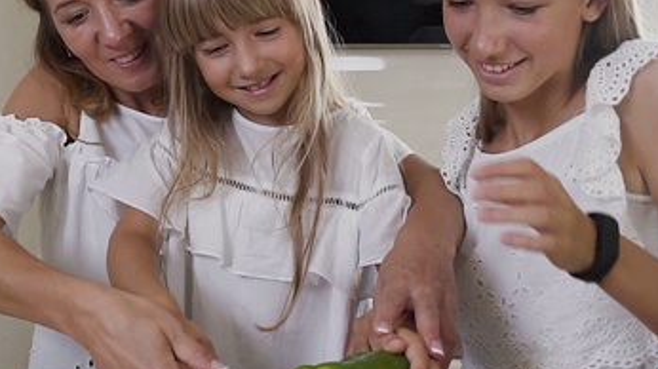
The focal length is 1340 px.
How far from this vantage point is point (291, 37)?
1.68m

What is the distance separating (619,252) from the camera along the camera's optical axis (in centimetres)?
139

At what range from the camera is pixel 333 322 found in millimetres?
1790

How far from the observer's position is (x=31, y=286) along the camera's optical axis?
160cm

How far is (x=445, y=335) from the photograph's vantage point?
4.92ft

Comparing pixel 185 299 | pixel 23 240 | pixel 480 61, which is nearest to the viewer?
pixel 480 61

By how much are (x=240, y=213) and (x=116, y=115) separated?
0.95 ft

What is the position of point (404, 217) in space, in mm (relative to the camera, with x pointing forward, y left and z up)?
(1736, -97, -43)

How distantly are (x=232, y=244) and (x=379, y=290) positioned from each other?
1.00 feet

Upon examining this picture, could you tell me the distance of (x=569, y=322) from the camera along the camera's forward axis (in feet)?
5.56

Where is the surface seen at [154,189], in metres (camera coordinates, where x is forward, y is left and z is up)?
(1.79, 0.23, -0.01)

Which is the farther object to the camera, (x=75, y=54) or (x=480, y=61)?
(x=75, y=54)

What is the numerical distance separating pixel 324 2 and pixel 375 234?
2.44 meters

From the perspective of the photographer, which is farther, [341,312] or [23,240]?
[23,240]

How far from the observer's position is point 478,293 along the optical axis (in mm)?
1743

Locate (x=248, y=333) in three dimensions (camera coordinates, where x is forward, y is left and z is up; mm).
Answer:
(1805, 109, -200)

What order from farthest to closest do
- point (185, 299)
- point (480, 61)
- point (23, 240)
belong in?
1. point (23, 240)
2. point (185, 299)
3. point (480, 61)

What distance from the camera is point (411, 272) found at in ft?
5.03

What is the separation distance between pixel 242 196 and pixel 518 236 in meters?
0.60

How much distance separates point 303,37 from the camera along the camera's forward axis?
1708mm

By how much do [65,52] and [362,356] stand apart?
32.8 inches

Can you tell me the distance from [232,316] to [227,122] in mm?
263

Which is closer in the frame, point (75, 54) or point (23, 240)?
point (75, 54)
